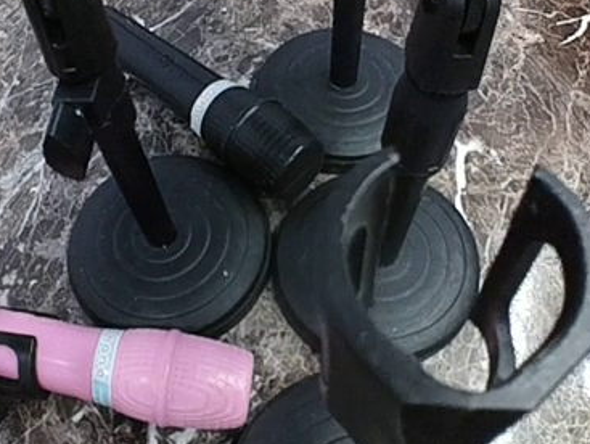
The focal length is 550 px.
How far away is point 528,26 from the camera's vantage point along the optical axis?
0.376 metres

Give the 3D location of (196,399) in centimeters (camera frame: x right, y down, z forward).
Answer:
(-4.1, 7.5, 22.2)

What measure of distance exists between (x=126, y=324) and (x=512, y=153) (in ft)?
0.802

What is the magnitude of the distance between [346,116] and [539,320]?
0.517ft

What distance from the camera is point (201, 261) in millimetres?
273

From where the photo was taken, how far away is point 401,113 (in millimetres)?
169

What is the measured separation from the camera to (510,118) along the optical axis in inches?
13.22

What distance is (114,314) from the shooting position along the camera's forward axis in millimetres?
262

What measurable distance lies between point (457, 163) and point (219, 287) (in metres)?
0.159

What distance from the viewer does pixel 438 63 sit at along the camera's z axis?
0.139m

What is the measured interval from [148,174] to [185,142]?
0.362ft

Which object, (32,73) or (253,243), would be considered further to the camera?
(32,73)

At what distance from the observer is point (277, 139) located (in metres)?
0.272

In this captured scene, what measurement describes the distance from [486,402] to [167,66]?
29.7 centimetres

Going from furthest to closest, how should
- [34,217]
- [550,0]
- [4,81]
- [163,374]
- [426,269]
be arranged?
[550,0] > [4,81] > [34,217] > [426,269] > [163,374]

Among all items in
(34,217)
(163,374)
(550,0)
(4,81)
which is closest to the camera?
(163,374)

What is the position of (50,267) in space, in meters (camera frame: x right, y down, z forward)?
(-0.138, 0.027, 0.292)

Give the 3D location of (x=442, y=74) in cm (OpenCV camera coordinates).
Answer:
(4.0, -4.0, 14.2)

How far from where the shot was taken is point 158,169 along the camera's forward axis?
0.989 feet

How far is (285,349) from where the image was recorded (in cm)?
27.1

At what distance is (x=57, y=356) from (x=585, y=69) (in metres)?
0.385

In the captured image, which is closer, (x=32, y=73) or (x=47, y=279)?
(x=47, y=279)

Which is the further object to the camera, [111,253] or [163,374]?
[111,253]
